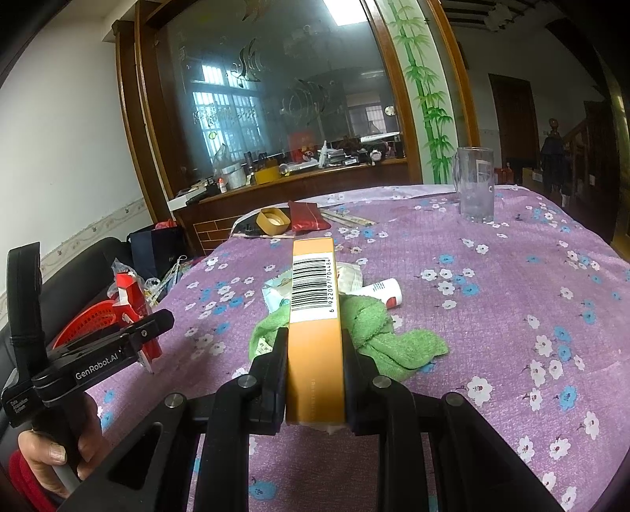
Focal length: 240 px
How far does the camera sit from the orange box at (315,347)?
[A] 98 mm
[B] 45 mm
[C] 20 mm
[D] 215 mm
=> [A]
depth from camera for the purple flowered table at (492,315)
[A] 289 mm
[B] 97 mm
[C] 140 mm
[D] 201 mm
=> [D]
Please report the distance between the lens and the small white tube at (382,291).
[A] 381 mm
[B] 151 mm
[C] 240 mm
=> [C]
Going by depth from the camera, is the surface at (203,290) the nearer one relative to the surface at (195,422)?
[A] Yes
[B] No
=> [B]
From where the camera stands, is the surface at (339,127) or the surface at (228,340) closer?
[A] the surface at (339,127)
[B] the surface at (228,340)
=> [B]
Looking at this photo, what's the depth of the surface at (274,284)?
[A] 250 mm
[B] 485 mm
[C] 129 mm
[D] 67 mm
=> [A]
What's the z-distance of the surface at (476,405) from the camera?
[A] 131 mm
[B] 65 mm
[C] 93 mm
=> [A]
